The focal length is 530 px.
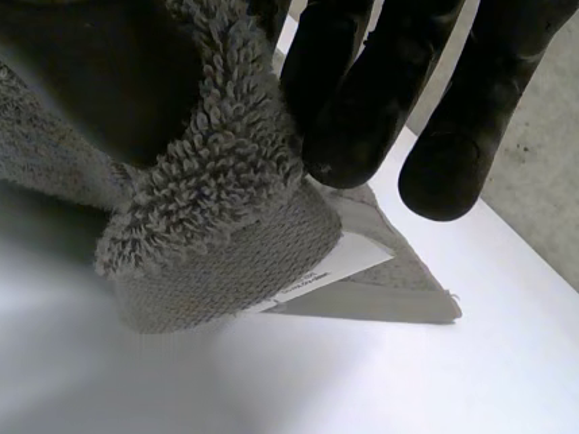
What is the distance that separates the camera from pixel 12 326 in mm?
166

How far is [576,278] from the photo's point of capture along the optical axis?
24.53 inches

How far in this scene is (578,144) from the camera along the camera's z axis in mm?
606

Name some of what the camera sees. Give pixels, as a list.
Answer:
- towel (212,214)
- white label (332,268)

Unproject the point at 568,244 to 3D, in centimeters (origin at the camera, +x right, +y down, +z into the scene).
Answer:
(32.4, 3.2, 62.4)

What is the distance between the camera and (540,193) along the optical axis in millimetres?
634

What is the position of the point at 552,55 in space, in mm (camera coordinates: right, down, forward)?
(297, -183, 608)

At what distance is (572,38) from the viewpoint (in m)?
0.597

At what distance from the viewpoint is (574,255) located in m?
0.622

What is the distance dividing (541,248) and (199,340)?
0.546 meters

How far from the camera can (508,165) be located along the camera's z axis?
0.649m

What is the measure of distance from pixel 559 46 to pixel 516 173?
14.8 cm

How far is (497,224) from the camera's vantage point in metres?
0.627
